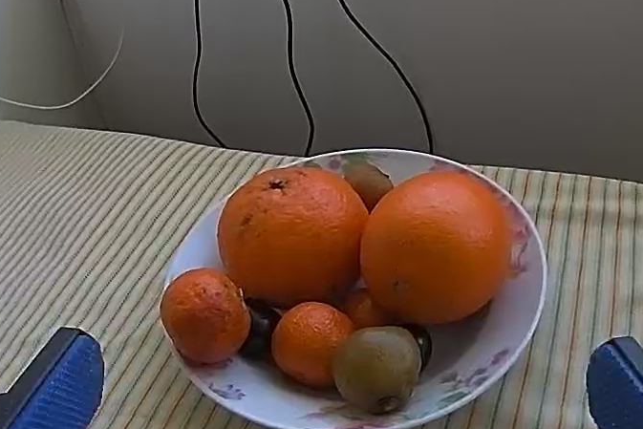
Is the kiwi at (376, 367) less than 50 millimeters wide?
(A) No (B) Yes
(B)
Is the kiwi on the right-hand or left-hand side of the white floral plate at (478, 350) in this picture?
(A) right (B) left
(B)
